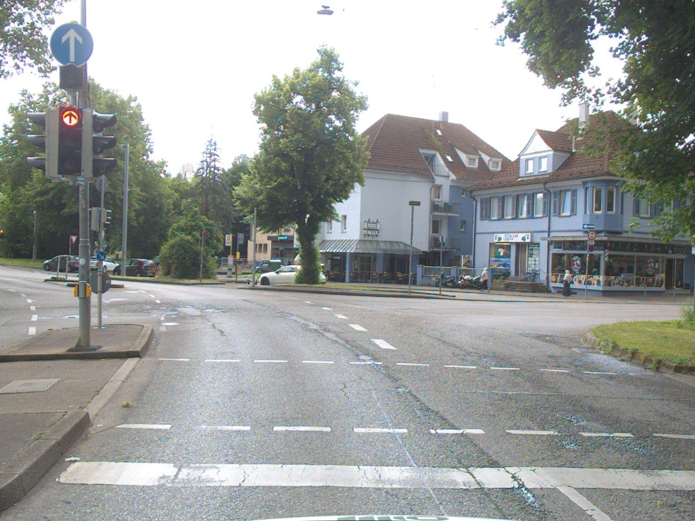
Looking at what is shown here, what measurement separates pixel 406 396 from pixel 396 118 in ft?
189

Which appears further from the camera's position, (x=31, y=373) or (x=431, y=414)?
(x=31, y=373)

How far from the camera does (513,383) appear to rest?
29.6 feet

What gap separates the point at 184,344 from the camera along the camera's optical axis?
39.6ft

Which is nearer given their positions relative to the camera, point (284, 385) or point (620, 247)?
point (284, 385)

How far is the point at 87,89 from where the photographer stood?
10.4 meters

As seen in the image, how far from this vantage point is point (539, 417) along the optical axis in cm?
707

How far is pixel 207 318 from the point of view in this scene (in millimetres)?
17401

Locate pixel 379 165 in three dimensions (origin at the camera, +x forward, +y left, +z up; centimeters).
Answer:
(5710, -260, 739)

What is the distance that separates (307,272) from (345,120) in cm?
840

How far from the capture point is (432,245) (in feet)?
192

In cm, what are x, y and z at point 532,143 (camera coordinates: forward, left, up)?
(4971, -1319, 790)

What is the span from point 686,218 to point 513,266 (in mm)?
37084

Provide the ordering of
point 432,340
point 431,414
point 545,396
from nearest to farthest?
point 431,414 < point 545,396 < point 432,340

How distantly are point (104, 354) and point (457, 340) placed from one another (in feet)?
22.5

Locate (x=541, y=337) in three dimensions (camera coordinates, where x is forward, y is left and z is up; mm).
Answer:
(15483, -4281, -1626)

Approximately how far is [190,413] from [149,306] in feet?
49.1

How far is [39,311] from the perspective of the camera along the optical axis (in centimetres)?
1874

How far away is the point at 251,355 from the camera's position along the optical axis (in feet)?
35.1

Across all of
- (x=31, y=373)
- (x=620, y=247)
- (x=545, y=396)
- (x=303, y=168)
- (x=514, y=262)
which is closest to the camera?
(x=545, y=396)

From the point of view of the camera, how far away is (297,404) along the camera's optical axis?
23.9 ft

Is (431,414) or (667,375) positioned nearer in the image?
(431,414)

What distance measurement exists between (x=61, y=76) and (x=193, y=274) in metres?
35.1
